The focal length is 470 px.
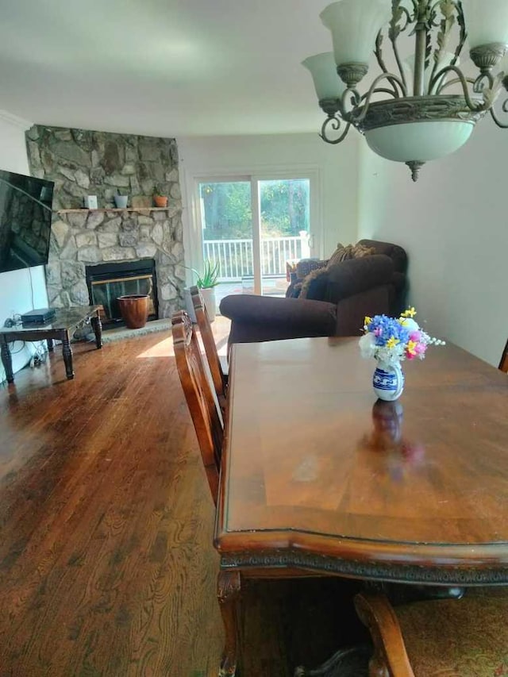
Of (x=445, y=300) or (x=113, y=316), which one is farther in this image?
(x=113, y=316)

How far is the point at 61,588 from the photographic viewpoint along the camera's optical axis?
174cm

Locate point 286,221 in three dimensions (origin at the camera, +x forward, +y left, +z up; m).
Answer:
(6.53, -0.45, 1.65)

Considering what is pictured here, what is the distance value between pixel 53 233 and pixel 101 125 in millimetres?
1317

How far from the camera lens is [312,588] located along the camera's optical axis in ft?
5.64

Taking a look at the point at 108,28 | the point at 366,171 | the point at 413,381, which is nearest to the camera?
the point at 413,381

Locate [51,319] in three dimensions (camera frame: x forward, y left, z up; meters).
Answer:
(4.41, 1.91, 0.18)

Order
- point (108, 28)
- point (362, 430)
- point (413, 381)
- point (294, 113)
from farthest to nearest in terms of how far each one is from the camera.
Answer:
point (294, 113) → point (108, 28) → point (413, 381) → point (362, 430)

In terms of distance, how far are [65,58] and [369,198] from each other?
148 inches

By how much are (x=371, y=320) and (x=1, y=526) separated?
1877 mm

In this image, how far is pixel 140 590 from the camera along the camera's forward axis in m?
1.72

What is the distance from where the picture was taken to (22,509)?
224 centimetres

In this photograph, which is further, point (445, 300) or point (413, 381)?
point (445, 300)

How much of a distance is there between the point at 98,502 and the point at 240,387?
116cm

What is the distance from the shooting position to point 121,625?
1572 millimetres

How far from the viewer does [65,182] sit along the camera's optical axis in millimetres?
5344

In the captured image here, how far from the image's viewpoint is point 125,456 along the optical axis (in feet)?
8.95

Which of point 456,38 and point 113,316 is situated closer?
point 456,38

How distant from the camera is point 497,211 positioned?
260cm

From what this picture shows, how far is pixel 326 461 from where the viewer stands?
1097 mm

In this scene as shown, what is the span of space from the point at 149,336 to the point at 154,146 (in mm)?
2456

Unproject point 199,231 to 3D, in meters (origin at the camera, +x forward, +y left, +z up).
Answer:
(6.49, 0.76, 1.49)

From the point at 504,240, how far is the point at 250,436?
6.69 feet
